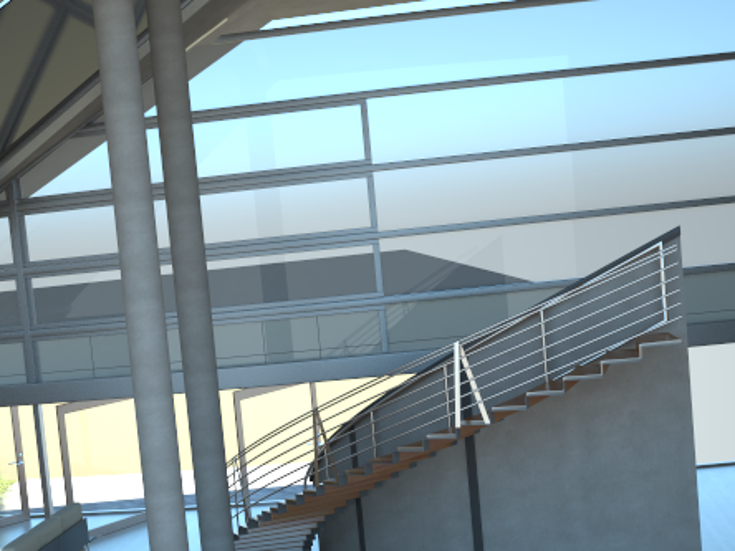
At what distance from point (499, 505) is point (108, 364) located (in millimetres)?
7168

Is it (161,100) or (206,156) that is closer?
(161,100)

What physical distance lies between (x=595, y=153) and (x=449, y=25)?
2559 millimetres

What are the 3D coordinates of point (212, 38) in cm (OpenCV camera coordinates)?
(-214, -325, 2044)

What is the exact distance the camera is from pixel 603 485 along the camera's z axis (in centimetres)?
1478

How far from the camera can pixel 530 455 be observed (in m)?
15.0

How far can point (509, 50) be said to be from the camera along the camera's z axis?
20.0m

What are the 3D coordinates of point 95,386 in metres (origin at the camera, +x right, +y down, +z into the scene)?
(-3.75, 1.52, 19.97)

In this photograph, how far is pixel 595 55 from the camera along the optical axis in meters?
20.1

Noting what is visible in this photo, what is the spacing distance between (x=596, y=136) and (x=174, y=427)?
8.54 metres

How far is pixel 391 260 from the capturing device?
65.5 ft

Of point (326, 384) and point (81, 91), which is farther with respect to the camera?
point (326, 384)

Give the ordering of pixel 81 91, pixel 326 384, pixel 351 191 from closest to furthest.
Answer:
pixel 81 91 → pixel 351 191 → pixel 326 384

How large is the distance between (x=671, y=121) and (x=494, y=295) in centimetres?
323

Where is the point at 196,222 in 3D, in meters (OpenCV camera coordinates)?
(-1.87, -0.58, 16.05)

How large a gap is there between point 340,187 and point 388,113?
1.16 m

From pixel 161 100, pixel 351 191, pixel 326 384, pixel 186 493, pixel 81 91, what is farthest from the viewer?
pixel 326 384

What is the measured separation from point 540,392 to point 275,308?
6.86m

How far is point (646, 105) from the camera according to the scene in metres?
20.1

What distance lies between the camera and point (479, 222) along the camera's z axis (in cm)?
1993

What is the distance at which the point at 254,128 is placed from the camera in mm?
19938

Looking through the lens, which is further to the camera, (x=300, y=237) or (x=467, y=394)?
(x=300, y=237)

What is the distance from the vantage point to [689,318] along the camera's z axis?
66.4 ft
